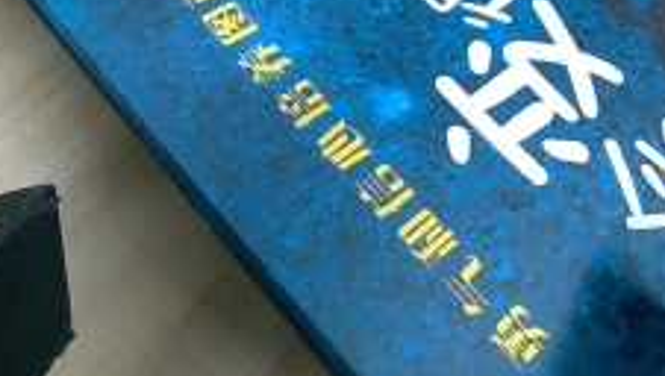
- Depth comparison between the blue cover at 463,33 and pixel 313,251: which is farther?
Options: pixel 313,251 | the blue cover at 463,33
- the blue cover at 463,33
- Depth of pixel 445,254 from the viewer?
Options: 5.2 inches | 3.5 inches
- 3.5 inches
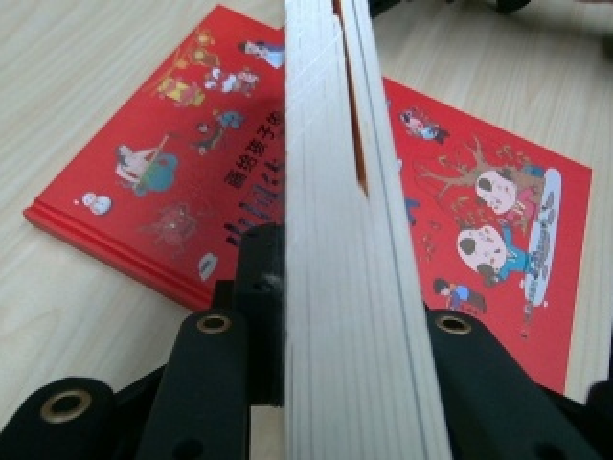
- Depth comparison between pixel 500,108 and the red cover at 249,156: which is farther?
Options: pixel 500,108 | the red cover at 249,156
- pixel 500,108
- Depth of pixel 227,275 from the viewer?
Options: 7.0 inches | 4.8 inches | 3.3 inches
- 7.0 inches
